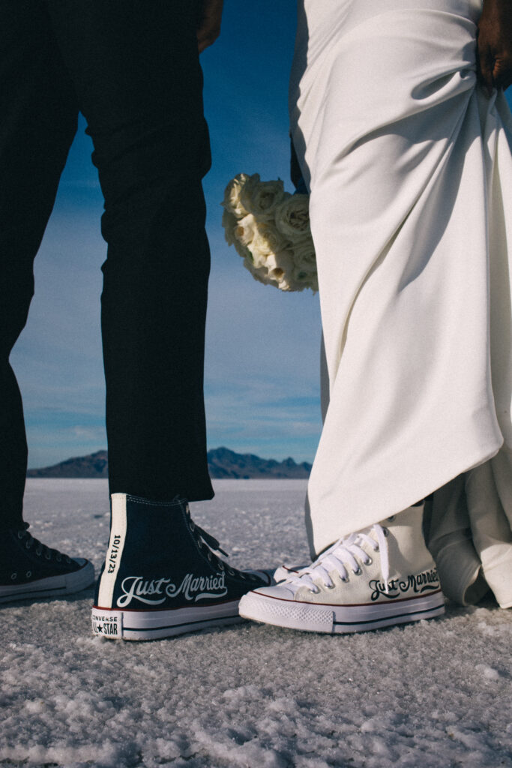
To pick up the white high-top converse sneaker at [357, 583], how wide is it across?
A. 0.80 m B. 0.22 m C. 0.42 m D. 0.11 m
D. 0.11 m

how big is the rubber sole at [339, 613] lengthwise
A. 1.03 m B. 0.23 m C. 0.49 m D. 0.11 m
B. 0.23 m

Give an estimate of the distance between the white high-top converse sneaker at [357, 583] and the rubber sole at [339, 613].
A. 0.08 m B. 0.05 m C. 0.02 m D. 0.03 m
B. 0.05 m

